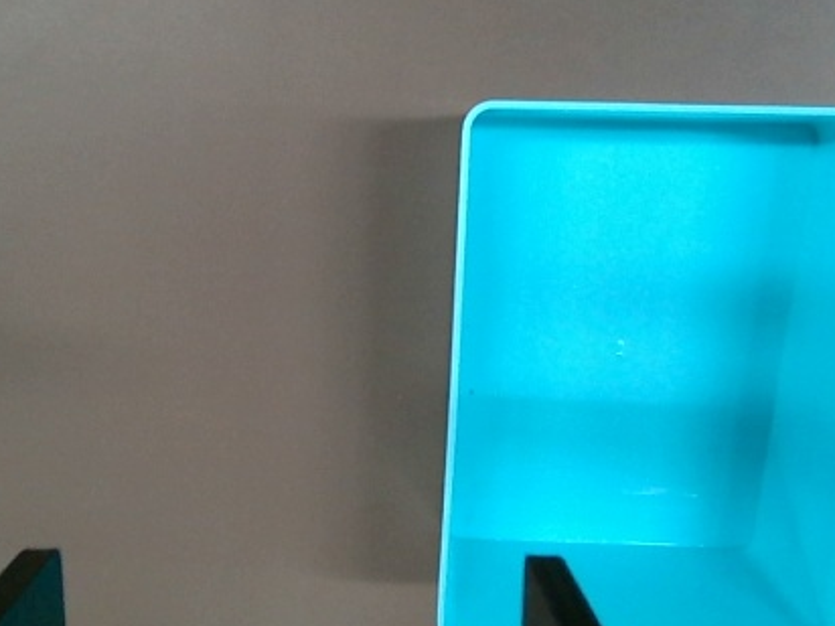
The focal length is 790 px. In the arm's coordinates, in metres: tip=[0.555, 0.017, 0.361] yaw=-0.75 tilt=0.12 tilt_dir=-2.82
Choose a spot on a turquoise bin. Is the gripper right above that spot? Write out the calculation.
Turquoise bin: pixel (686, 278)
Where the gripper would land: (361, 254)
Gap right in the image ≈ 0.211 m
Gap up in the image ≈ -0.015 m
Image right, in the arm's axes = (cos(yaw), sin(yaw)) = (cos(-0.75), sin(-0.75)) = (0.732, -0.682)
Image up, in the arm's axes = (-sin(yaw), cos(yaw)) = (0.682, 0.732)
Move = gap right * image right + gap up * image up = 0.211 * (0.732, -0.682) + (-0.015) * (0.682, 0.732) = (0.144, -0.155) m
New position = tip + move = (0.555, 0.017) + (0.144, -0.155) = (0.699, -0.138) m
Distance to move = sqrt(0.144^2 + (-0.155)^2) = 0.212 m
Lined up (within 0.02 m)? 0.212 >= 0.02, so no
